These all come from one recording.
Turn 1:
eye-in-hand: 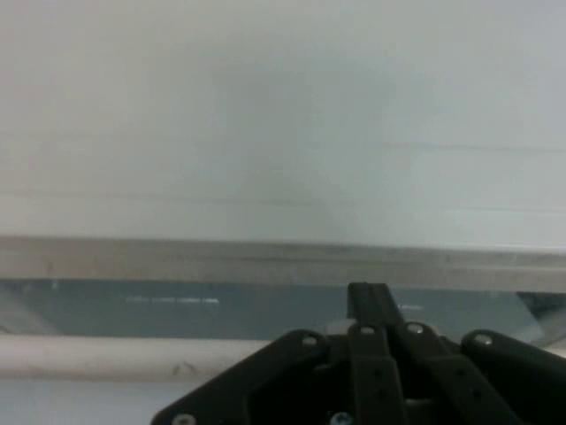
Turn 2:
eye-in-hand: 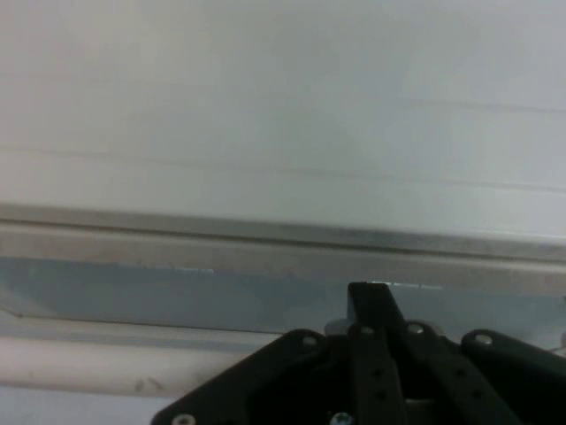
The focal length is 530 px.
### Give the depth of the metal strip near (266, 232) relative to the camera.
0.210 meters, roughly.

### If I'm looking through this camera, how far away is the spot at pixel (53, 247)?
Depth: 0.217 meters.

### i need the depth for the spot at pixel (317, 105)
Depth: 0.223 meters.

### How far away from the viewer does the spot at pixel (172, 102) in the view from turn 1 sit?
Close to 0.285 meters.

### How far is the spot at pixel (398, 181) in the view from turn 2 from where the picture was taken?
Estimated at 0.212 meters.

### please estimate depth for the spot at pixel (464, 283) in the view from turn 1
0.278 meters.

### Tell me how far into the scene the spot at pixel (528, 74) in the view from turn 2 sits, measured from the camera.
0.233 meters from the camera.

